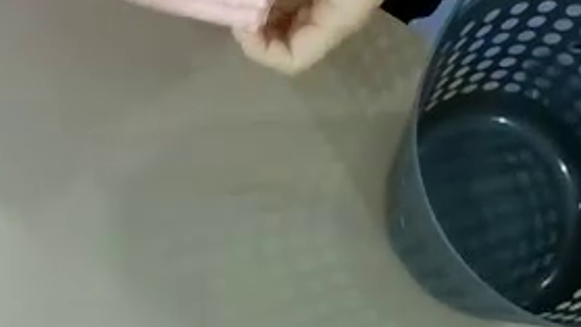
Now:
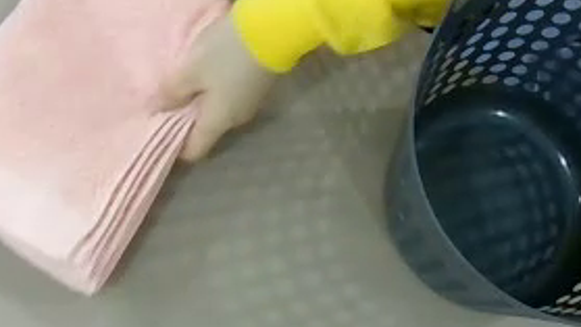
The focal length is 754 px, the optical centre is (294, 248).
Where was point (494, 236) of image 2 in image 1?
[495, 243]
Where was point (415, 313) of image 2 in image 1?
[415, 319]
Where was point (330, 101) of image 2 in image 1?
[331, 106]
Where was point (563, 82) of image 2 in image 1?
[563, 88]
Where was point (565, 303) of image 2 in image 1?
[565, 309]
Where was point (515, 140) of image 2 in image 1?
[516, 147]
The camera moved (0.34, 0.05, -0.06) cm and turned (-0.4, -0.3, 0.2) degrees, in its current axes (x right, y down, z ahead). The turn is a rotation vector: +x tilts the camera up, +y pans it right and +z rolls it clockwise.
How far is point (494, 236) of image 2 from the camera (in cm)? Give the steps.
In image 1: (495, 243)
Lens distortion: small
With the camera's turn undone = (495, 243) rotated by (0.4, 0.3, -0.2) degrees = (499, 237)
Disparity in x = 499 - 494 = 5 px, too small to triangulate
Depth ≈ 65.9 cm
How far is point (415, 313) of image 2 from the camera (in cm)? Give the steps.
In image 1: (415, 319)
Lens distortion: small
With the camera's turn undone = (415, 319) rotated by (0.4, 0.3, -0.2) degrees = (419, 313)
Disparity in x = 419 - 415 = 4 px, too small to triangulate
Depth ≈ 64.0 cm
